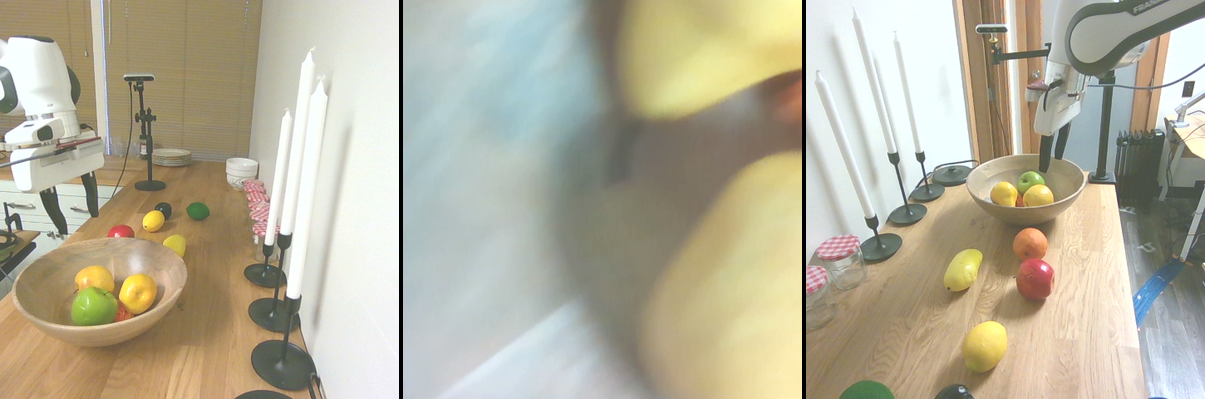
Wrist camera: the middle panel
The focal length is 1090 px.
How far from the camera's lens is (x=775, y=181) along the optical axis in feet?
0.84

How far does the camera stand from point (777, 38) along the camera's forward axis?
260 millimetres

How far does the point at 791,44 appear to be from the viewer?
26.5cm

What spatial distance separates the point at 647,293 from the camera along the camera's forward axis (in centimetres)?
29.8

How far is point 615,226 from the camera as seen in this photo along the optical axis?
298mm

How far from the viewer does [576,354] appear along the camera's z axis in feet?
0.94

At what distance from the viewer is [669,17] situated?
0.27 meters

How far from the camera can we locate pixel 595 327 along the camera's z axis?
0.954 ft

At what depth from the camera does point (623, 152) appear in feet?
0.98

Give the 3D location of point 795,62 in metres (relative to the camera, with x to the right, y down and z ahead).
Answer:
(0.049, -0.035, 0.278)
